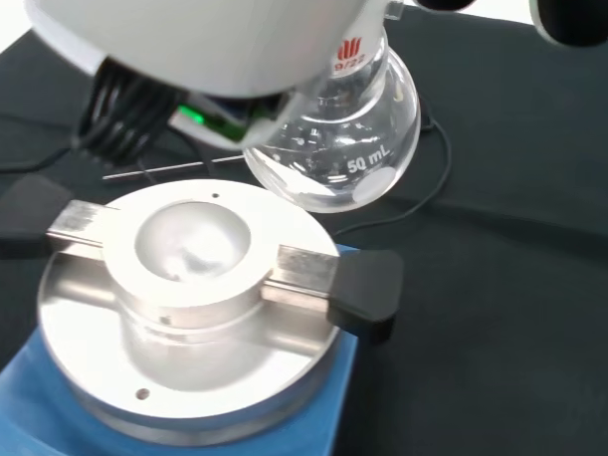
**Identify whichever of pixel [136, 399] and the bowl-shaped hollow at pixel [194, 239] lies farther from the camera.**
bowl-shaped hollow at pixel [194, 239]

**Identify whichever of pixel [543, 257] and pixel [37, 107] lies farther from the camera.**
pixel [37, 107]

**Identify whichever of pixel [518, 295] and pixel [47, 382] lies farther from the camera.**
pixel [518, 295]

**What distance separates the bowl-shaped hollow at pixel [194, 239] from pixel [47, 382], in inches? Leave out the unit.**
3.8

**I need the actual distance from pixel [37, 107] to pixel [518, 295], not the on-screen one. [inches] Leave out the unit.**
16.9

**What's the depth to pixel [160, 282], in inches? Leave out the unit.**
10.2

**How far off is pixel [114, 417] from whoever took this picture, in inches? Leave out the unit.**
10.2

